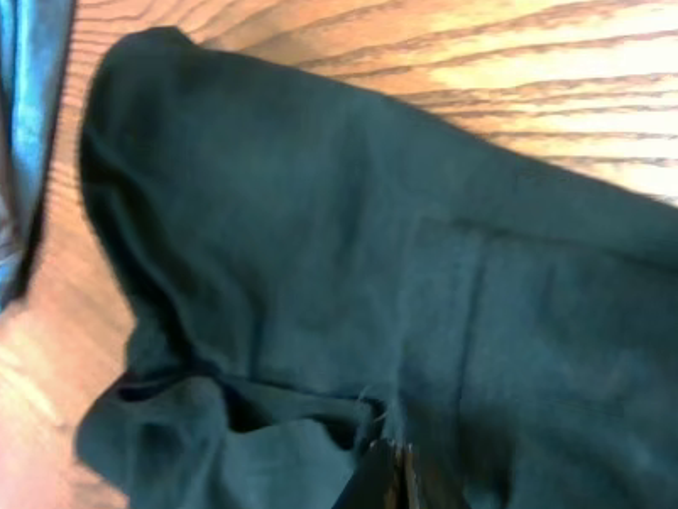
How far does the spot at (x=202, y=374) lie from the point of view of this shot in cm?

~22.8 cm

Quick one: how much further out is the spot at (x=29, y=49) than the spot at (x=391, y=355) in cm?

~21.0 cm

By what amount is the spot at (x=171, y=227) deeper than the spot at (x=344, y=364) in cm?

~4.5 cm

